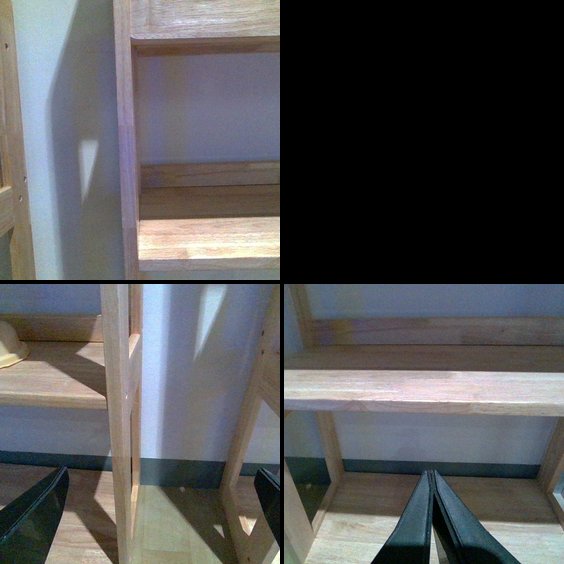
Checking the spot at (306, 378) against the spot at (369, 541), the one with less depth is the spot at (306, 378).
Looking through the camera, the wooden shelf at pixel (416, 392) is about 30 cm away.
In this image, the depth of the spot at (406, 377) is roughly 34 cm.
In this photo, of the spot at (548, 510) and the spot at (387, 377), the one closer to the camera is the spot at (387, 377).
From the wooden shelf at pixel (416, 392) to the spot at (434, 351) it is 20 cm.
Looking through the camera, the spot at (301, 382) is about 32 cm away.
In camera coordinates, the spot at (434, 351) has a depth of 47 cm.
